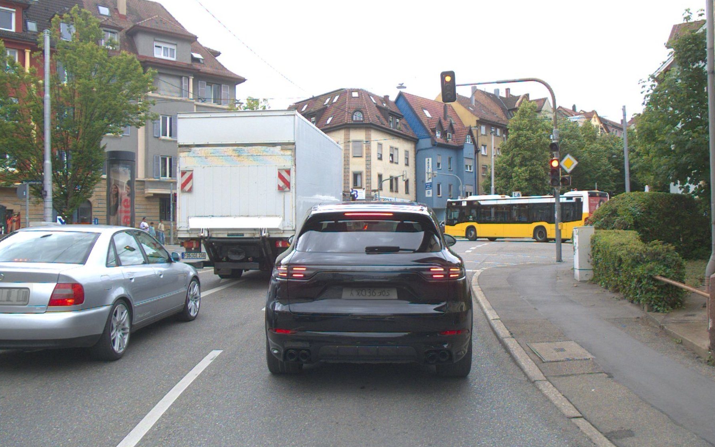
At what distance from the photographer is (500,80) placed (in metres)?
21.4

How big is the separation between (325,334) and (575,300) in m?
5.97

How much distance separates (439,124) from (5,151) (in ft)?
188

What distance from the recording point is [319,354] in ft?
18.0

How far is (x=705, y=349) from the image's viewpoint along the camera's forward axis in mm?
6492

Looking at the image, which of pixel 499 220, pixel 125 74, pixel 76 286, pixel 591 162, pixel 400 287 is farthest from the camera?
pixel 591 162

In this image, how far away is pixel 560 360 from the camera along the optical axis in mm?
6644

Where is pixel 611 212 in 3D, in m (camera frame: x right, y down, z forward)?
(6.32, -0.26, 16.00)

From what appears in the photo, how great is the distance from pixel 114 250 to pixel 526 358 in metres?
4.65

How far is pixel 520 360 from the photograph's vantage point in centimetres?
688

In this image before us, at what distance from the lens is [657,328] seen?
784 centimetres

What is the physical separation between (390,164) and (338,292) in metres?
68.5

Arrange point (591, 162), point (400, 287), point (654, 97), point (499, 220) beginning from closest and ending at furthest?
point (400, 287)
point (654, 97)
point (499, 220)
point (591, 162)

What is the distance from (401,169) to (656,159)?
58449mm

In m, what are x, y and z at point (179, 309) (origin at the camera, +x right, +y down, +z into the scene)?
(-2.44, 1.12, 8.83)

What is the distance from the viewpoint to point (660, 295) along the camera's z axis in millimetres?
8552

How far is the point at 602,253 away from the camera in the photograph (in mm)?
11650

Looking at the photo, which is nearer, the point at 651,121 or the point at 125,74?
the point at 651,121

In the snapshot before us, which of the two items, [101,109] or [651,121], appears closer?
[651,121]

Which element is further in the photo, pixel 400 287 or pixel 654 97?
pixel 654 97

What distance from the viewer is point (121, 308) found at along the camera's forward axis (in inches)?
268

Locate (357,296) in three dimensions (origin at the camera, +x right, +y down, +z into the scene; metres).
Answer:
(0.00, 0.60, 5.51)

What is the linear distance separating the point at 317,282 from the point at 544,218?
3774cm
